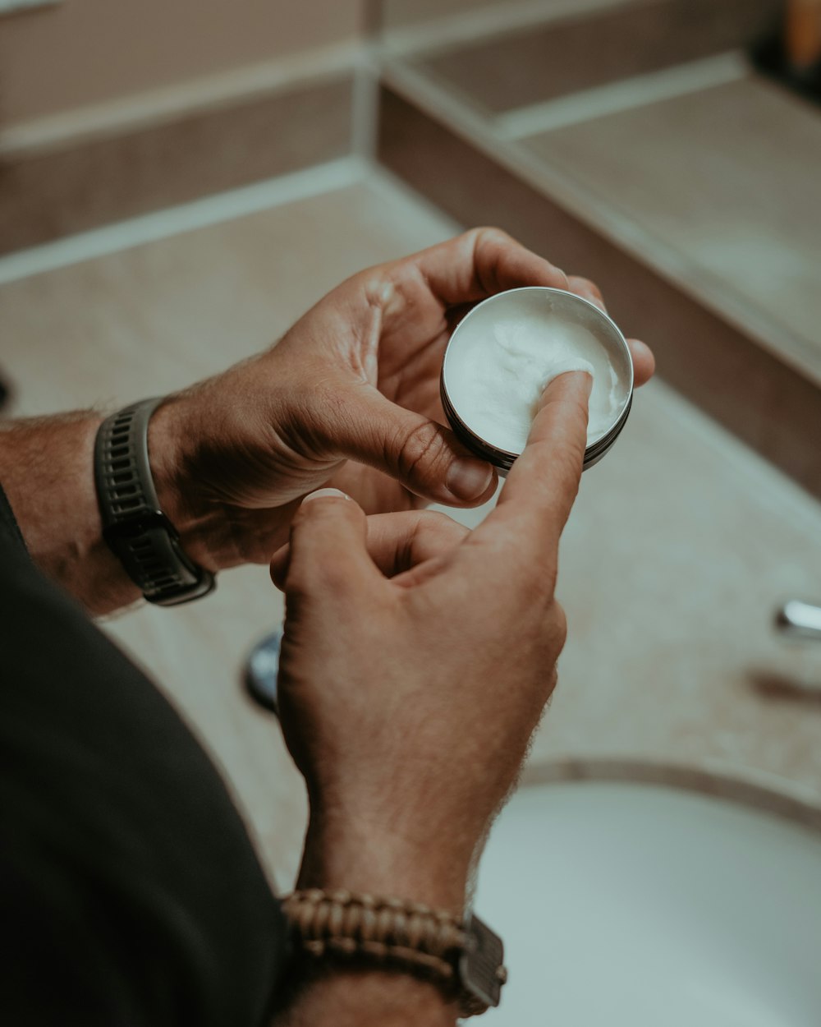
teleop here, will the braided leather bracelet near (399, 941) fit between the pads at 4 centimeters open? Answer yes or no.

Yes

teleop here, will the black wristwatch near (142, 512) fit between the pads at 4.6 centimeters open? Answer yes or no.

Yes

teleop here, will the metal tin near (569, 315) fit between the pads at 4.1 centimeters open? Answer yes or no.

No

Estimate how far from the lens the braided leather bracelet near (399, 941) is. Report lengths in cm.

40.1 centimeters

Checking: how far is the black wristwatch near (142, 512) from my camera right now? Report lengths in cm.

57.6 centimeters

